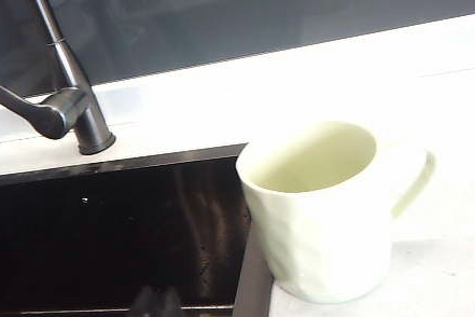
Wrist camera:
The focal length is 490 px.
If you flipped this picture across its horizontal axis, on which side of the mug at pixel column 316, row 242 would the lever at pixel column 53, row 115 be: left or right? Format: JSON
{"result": "left"}

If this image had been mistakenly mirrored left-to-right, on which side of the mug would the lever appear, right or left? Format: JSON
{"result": "right"}

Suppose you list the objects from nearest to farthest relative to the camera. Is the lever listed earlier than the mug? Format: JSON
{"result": "no"}

